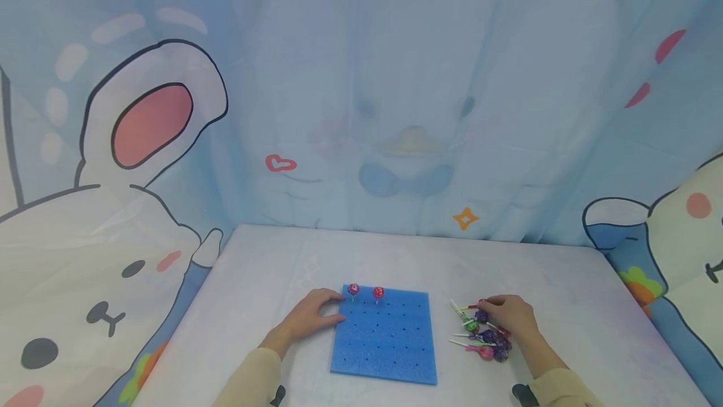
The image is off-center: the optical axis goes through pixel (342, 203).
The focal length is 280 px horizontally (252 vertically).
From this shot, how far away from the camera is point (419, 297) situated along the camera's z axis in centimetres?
62.5

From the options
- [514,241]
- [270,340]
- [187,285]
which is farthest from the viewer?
[514,241]

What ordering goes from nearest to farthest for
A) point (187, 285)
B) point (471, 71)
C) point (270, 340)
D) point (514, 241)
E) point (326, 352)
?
point (471, 71) → point (270, 340) → point (326, 352) → point (187, 285) → point (514, 241)

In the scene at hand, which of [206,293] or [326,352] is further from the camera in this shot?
[206,293]

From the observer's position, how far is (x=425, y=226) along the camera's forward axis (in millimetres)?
773

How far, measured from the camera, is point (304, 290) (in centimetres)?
66.9

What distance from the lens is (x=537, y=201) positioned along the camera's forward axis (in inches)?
25.22

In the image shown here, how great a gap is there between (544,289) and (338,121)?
2.042 ft

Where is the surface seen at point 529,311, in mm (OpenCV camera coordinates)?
(341, 220, 507)

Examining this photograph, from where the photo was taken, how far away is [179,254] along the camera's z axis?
22.89 inches

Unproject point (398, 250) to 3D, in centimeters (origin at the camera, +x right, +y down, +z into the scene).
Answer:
(15.3, 14.2, 75.9)

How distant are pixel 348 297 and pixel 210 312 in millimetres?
325

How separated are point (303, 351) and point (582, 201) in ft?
2.368

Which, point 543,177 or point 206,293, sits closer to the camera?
point 543,177

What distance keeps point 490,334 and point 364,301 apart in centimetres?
26.0

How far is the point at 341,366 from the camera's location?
525 mm

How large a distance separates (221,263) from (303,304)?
287 millimetres

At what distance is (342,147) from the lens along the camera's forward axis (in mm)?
598

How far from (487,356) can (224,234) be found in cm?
69.5

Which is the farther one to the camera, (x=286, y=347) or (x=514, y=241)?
(x=514, y=241)

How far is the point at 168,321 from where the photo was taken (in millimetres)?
571

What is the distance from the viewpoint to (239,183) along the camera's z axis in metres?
0.699

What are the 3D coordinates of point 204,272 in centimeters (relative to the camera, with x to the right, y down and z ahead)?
(-34.5, 19.2, 69.2)
